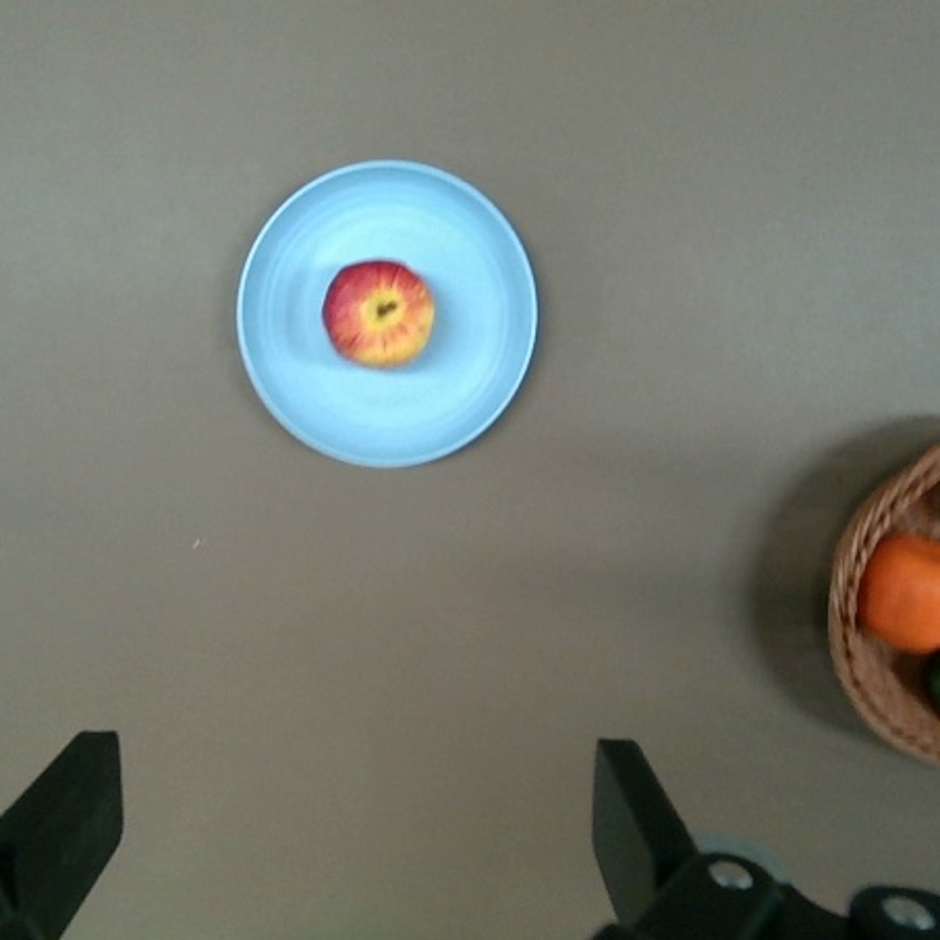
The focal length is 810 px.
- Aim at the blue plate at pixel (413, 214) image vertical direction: up
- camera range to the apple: 0.49 m
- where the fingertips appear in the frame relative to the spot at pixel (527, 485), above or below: below
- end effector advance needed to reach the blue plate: 0.39 m
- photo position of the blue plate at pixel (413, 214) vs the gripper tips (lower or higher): higher
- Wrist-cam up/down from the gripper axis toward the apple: up
